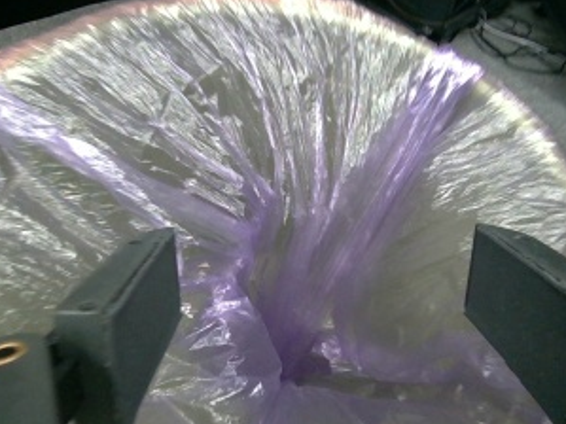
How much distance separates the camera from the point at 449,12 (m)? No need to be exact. approximately 1.53 m
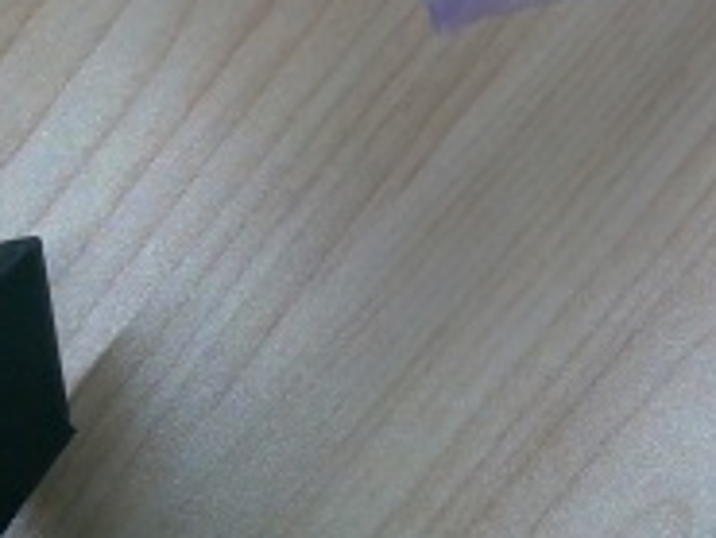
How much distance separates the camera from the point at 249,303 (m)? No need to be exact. approximately 0.10 m
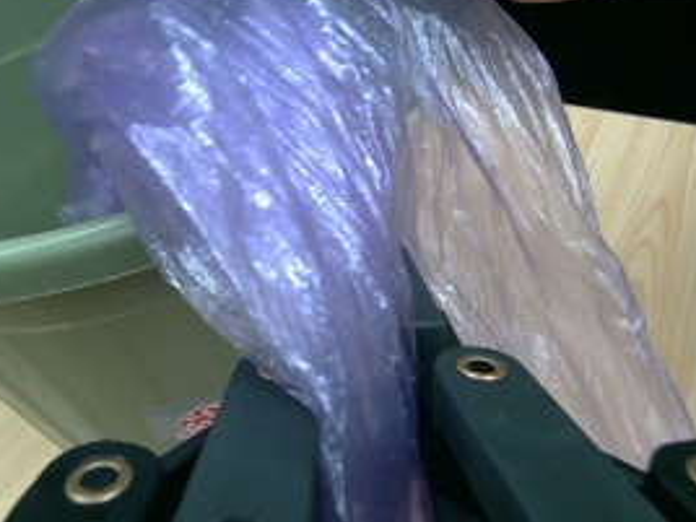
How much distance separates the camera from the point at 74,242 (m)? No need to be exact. approximately 0.10 m
